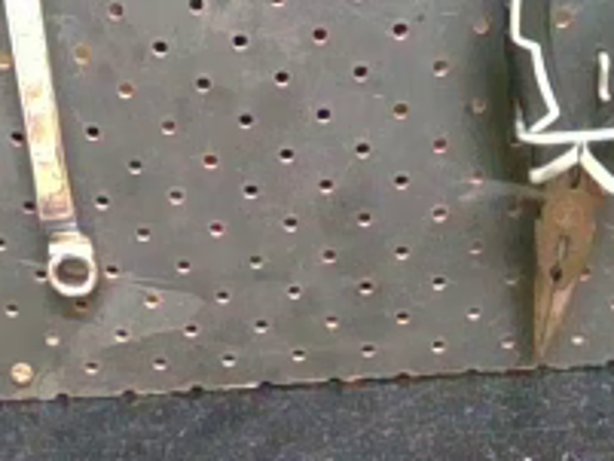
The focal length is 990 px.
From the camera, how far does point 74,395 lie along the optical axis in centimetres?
37.5

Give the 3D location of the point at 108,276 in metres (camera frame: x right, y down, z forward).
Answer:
(-0.073, 0.017, 0.356)

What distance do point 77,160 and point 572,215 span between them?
0.168 m

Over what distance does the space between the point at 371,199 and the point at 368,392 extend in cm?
7.5

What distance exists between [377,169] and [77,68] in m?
0.107

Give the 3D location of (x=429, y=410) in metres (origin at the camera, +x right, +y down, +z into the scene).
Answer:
(0.044, 0.066, 0.363)

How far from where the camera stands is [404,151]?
0.344 m

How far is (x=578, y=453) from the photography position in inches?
13.40

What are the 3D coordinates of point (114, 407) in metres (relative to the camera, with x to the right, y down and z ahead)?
(-0.074, 0.068, 0.370)

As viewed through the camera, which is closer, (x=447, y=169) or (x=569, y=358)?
(x=447, y=169)

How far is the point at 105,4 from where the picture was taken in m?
0.319

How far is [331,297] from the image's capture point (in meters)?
0.365

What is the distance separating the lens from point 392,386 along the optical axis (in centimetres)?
37.7

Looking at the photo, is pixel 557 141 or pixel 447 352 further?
pixel 447 352

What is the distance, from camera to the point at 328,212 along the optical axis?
35.2 cm

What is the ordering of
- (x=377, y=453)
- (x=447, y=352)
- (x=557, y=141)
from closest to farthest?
1. (x=557, y=141)
2. (x=377, y=453)
3. (x=447, y=352)

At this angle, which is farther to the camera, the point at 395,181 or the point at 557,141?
the point at 395,181

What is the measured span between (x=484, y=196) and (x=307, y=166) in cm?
6.3

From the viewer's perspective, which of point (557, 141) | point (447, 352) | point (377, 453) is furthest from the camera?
point (447, 352)

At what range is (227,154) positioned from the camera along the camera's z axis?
341mm

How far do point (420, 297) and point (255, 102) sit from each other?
0.095 m

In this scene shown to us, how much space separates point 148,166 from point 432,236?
10.3cm

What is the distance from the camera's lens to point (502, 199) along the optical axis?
0.354 metres
